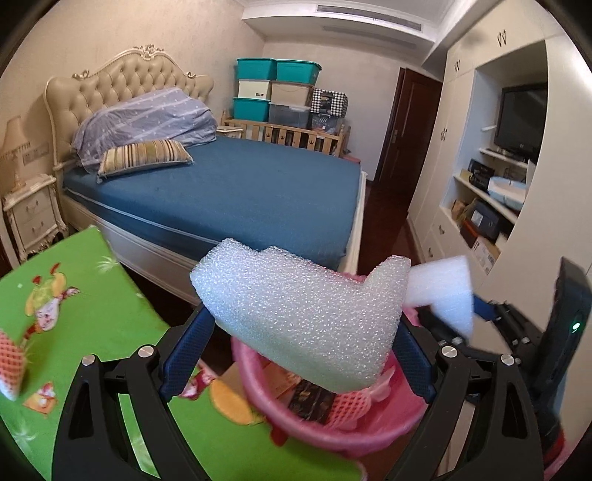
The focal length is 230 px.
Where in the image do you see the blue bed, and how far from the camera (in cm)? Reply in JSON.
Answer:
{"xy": [241, 192], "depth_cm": 89.2}

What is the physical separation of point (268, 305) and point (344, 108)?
3.119 meters

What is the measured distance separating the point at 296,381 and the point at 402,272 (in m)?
0.222

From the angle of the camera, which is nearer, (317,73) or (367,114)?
(317,73)

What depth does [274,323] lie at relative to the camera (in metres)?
0.082

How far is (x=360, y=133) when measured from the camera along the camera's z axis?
10.852ft

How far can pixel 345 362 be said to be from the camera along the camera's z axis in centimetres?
7.3

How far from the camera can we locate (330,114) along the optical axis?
8.322 feet

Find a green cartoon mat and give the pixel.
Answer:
(93, 296)

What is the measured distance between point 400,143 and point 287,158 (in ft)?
7.788

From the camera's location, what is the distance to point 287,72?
2389 millimetres

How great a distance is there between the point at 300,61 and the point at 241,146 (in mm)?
1704

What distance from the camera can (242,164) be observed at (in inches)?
48.91

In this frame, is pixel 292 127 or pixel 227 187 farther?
pixel 292 127

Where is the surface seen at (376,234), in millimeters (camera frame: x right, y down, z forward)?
(776, -98, 2176)

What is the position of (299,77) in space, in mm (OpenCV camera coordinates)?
(14, -2163, 2384)

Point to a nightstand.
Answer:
(33, 218)

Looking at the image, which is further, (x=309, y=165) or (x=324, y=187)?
(x=309, y=165)

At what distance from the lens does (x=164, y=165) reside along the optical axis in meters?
1.019

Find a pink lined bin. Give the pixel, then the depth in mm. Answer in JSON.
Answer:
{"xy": [255, 374], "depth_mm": 177}

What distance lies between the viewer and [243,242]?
66.3 cm
